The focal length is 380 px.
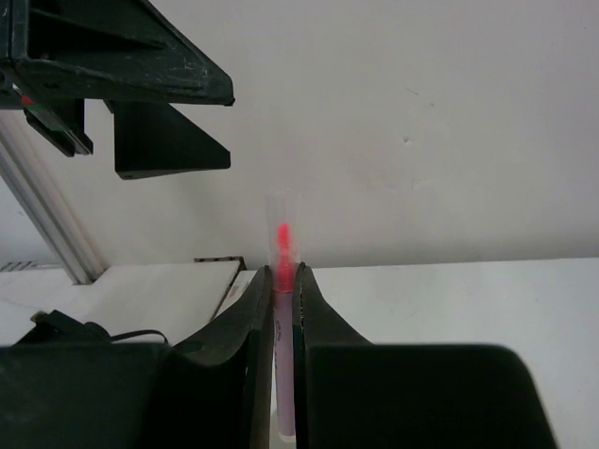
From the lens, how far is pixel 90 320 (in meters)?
0.57

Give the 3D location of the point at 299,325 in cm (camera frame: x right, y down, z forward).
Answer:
(0.0, 2.4, 8.7)

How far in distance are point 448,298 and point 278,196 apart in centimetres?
26.1

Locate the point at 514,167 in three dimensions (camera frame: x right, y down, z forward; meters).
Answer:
(0.264, -0.070, 0.453)

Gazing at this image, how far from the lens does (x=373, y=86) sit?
1.427 feet

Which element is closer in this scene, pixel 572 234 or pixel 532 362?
pixel 532 362

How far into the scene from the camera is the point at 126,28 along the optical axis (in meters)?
0.16

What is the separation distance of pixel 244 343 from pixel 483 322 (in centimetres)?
41.2

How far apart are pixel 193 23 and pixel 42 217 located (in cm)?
40.9

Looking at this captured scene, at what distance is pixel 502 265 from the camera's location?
0.48 metres

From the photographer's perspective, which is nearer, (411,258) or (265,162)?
(265,162)

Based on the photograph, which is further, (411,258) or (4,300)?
(4,300)

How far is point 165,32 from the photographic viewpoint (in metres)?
0.17

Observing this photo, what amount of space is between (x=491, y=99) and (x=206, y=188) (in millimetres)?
394

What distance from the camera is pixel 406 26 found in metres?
0.40

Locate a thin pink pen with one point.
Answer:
(282, 238)

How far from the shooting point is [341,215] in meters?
0.54

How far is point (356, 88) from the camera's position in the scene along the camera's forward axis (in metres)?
0.44
